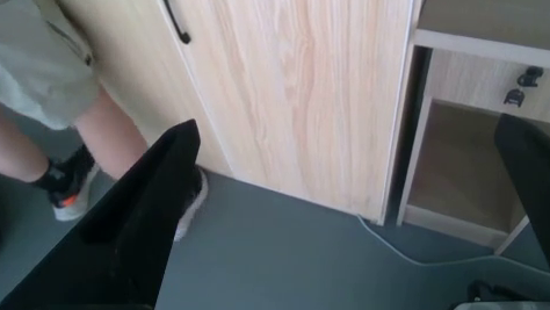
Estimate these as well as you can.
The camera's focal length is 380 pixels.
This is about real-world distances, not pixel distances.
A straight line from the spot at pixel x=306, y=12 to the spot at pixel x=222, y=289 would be 0.785 m long.
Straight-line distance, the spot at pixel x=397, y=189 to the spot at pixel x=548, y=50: 0.587 m.
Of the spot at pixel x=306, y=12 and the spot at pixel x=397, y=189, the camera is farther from the spot at pixel x=397, y=189.
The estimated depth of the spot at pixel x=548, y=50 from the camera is 0.464 m.
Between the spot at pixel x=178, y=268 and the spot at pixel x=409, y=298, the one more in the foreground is the spot at pixel x=409, y=298.
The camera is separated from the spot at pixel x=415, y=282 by 0.991 m.
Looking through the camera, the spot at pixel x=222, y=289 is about 1.063 m away.
